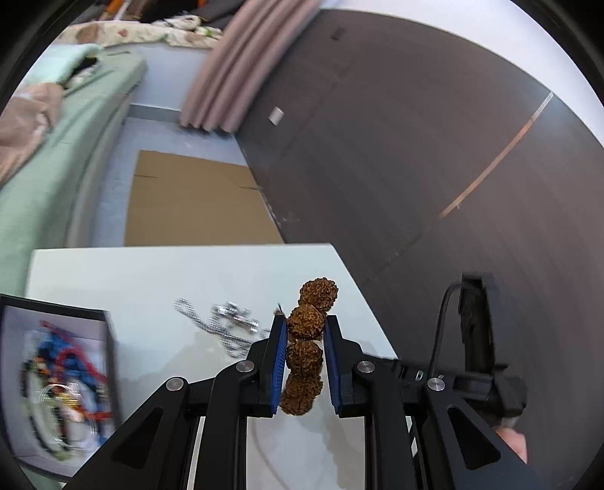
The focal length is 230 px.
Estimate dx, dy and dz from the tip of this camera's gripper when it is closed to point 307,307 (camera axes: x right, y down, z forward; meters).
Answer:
(0.002, -0.012, -0.012)

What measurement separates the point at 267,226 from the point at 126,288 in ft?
2.99

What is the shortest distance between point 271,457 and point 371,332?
226 millimetres

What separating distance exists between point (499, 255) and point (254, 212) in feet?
3.28

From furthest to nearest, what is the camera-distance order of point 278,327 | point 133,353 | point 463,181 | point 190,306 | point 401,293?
point 401,293, point 463,181, point 190,306, point 133,353, point 278,327

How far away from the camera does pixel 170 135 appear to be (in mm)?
1080

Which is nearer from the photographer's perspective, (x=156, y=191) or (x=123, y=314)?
(x=123, y=314)

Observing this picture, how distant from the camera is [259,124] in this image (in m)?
1.23

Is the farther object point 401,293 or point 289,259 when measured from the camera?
point 401,293

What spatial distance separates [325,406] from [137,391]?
18.5 centimetres

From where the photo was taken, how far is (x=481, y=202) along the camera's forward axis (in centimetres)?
46.9

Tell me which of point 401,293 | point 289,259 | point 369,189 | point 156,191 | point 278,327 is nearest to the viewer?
point 278,327

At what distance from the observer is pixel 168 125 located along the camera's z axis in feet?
3.71

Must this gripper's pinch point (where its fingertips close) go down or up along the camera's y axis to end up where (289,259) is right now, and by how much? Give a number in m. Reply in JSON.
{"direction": "up", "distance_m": 0.039}

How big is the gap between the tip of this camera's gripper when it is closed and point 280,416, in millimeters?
124

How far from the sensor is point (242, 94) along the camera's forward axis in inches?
45.53

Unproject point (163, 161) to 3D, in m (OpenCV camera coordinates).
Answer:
(-0.696, -0.502, 0.927)

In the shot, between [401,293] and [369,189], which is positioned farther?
[369,189]

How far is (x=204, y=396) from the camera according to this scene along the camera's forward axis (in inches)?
2.54

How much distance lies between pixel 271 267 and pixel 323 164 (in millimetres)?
714

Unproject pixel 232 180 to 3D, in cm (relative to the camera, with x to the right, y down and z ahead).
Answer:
(-37.4, -43.5, 113.6)

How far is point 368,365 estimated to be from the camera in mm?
77

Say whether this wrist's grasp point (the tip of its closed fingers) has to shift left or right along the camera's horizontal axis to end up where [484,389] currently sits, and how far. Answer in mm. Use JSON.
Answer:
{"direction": "right", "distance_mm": 122}

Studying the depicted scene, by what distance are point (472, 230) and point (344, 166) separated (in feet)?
1.67

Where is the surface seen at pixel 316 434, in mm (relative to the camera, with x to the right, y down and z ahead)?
(13, 173, 187)

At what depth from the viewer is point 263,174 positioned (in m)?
1.19

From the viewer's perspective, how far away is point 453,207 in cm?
53.4
